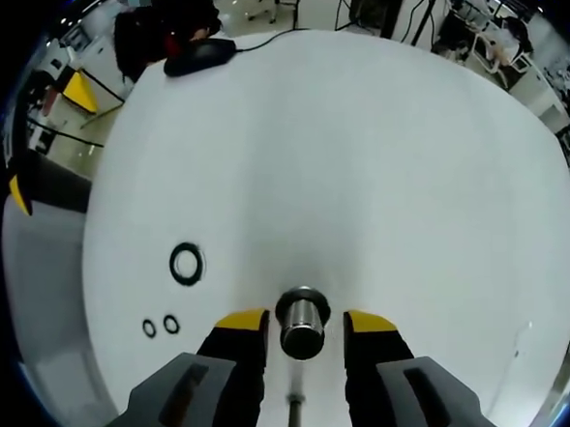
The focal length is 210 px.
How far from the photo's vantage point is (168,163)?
6.75 inches

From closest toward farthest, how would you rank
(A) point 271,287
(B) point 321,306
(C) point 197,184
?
1. (B) point 321,306
2. (A) point 271,287
3. (C) point 197,184

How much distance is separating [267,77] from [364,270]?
208 millimetres

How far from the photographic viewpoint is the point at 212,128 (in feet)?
0.575

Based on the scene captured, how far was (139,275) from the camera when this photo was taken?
149 mm

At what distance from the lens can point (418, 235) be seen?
136 mm

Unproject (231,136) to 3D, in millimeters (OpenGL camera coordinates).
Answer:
(-48, 68, -170)

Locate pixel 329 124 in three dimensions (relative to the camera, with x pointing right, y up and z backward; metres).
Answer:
(0.038, 0.078, -0.165)

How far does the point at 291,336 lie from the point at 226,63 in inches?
11.12

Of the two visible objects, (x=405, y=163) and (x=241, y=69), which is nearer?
(x=405, y=163)

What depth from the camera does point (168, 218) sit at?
158 millimetres

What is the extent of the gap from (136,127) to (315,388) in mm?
334

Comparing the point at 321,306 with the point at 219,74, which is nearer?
the point at 321,306

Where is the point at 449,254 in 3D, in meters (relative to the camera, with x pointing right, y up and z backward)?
(0.137, -0.033, -0.129)

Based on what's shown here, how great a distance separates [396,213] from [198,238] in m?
0.155

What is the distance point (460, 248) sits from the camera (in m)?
0.129

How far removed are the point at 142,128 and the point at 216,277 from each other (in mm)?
202

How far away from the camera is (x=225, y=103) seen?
0.596ft

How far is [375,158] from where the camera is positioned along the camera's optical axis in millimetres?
154

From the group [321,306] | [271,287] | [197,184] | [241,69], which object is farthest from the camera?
[241,69]

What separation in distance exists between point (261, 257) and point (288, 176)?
0.210ft

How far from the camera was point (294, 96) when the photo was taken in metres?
0.176
